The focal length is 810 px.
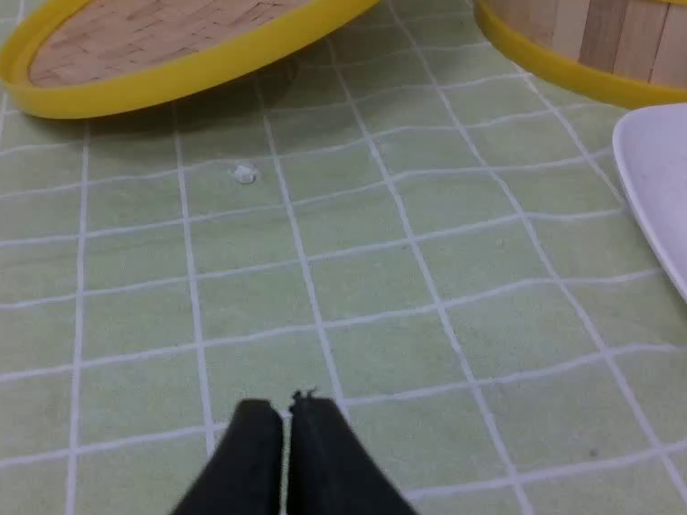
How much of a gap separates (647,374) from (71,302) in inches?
8.75

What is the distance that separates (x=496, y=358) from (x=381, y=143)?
145 mm

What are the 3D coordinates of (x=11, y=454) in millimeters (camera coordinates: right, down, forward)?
(-115, 69, 276)

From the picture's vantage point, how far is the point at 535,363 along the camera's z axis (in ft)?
0.999

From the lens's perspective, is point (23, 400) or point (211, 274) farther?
point (211, 274)

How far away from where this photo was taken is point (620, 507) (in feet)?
0.861

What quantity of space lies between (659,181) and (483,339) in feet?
0.379

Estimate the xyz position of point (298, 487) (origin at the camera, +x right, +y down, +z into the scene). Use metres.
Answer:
(-0.005, 0.028, 0.099)

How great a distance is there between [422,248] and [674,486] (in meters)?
0.132

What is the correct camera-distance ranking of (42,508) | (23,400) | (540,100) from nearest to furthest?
(42,508) → (23,400) → (540,100)

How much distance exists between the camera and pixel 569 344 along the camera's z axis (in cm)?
31.0

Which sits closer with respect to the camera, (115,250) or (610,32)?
(115,250)

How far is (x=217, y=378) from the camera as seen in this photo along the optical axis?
0.985 feet

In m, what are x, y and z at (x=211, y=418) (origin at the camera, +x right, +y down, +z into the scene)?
(-0.047, 0.058, 0.287)

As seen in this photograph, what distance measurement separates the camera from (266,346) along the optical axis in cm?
31.2

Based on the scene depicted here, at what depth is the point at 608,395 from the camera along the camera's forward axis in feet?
0.961

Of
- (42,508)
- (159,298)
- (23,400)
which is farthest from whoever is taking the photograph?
(159,298)

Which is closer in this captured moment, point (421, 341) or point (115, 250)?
point (421, 341)

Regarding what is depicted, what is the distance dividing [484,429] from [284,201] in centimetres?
14.8

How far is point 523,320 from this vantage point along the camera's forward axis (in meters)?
0.319

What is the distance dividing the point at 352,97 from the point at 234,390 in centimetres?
20.5

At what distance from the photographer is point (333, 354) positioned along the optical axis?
0.309 m

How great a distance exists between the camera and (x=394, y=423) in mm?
286
